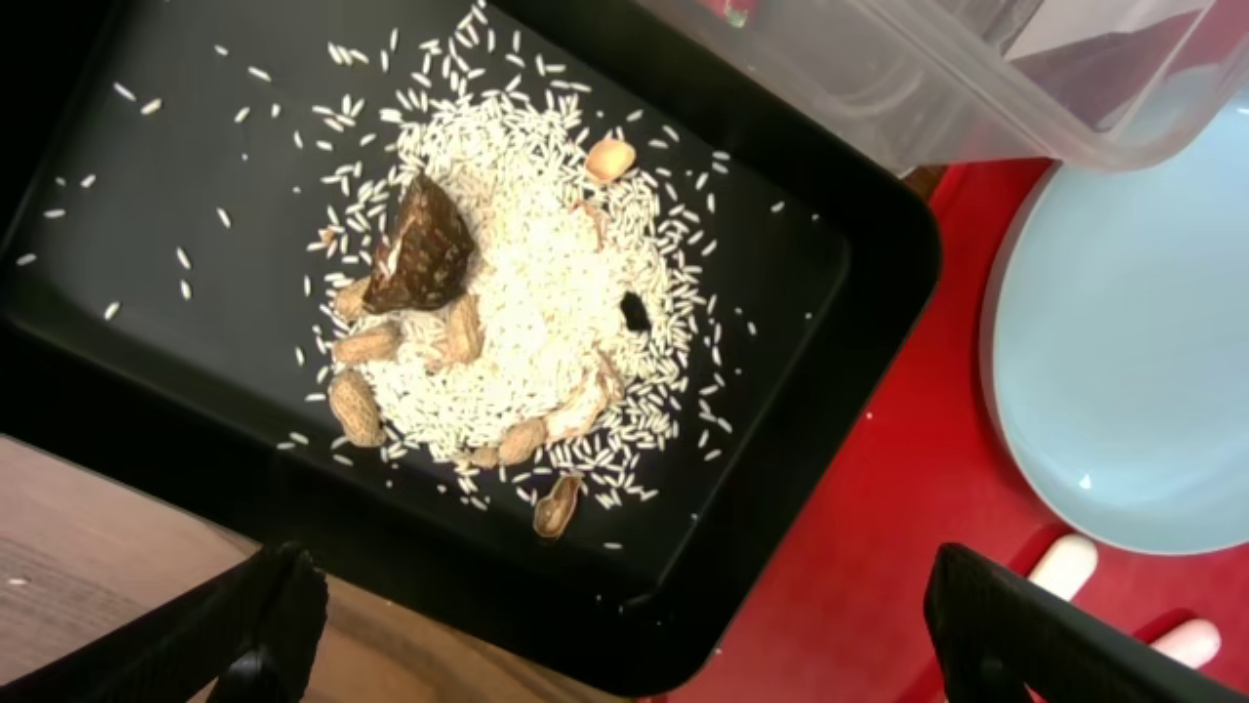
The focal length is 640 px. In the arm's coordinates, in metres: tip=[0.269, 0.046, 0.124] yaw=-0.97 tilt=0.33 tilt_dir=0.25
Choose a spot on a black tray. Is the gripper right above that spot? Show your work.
Black tray: pixel (162, 391)
Spot straight below the gripper: (578, 397)
Gap right in the picture ≈ -0.139 m
Gap up in the picture ≈ 0.002 m
Picture right, in the arm's axes = (cos(yaw), sin(yaw)) = (cos(-0.97), sin(-0.97)) = (0.565, -0.825)
Picture up, in the arm's axes = (-sin(yaw), cos(yaw)) = (0.825, 0.565)
Move = gap right * picture right + gap up * picture up = -0.139 * (0.565, -0.825) + 0.002 * (0.825, 0.565) = (-0.077, 0.116) m
Goal = tip + move = (0.269, 0.046) + (-0.077, 0.116) = (0.192, 0.162) m
Distance to move = sqrt((-0.077)^2 + 0.116^2) = 0.139 m
Lined up (within 0.02 m)? 0.139 >= 0.02, so no
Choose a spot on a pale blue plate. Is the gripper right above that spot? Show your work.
Pale blue plate: pixel (1117, 311)
Spot straight below the gripper: (578, 397)
Gap right in the picture ≈ 0.211 m
Gap up in the picture ≈ 0.031 m
Picture right, in the arm's axes = (cos(yaw), sin(yaw)) = (cos(-0.97), sin(-0.97)) = (0.565, -0.825)
Picture up, in the arm's axes = (-sin(yaw), cos(yaw)) = (0.825, 0.565)
Move = gap right * picture right + gap up * picture up = 0.211 * (0.565, -0.825) + 0.031 * (0.825, 0.565) = (0.145, -0.157) m
Goal = tip + move = (0.269, 0.046) + (0.145, -0.157) = (0.414, -0.111) m
Distance to move = sqrt(0.145^2 + (-0.157)^2) = 0.214 m
Lined up (within 0.02 m)? 0.214 >= 0.02, so no
